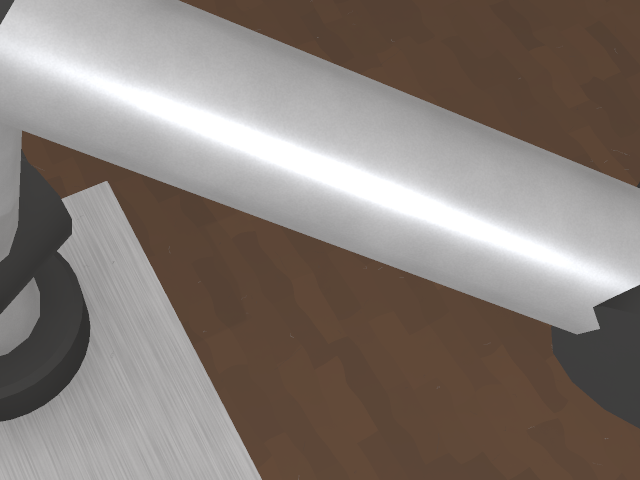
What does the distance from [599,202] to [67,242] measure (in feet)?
1.235

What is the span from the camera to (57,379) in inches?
25.60

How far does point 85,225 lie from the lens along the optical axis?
0.724 metres

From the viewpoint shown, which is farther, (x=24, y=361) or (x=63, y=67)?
(x=24, y=361)

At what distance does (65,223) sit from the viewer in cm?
60.1

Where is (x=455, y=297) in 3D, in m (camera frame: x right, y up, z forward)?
(0.177, -0.075, 1.576)

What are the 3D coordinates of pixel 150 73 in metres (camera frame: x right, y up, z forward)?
(-0.055, 0.054, 0.392)

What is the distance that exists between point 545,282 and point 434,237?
0.150ft

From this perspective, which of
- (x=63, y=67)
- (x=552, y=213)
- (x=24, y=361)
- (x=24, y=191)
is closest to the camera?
(x=63, y=67)

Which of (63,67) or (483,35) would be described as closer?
(63,67)

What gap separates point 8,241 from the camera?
1.833 feet

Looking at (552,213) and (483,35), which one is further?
(483,35)

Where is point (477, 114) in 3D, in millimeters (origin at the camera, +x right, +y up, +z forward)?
(227, 181, 1736)

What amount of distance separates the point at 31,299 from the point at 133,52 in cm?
27.5

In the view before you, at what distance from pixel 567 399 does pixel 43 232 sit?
1.033 meters

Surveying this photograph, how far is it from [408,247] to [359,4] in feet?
4.808

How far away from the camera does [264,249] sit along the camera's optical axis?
161.3 cm

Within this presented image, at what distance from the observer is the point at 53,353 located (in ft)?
2.099

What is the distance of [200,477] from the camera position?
2.102 feet

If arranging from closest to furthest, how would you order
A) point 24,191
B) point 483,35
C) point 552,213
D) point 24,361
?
point 552,213 < point 24,191 < point 24,361 < point 483,35

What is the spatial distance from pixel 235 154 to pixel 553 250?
119 millimetres

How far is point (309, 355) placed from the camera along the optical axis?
153.0 cm

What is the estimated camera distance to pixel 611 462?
145.7cm
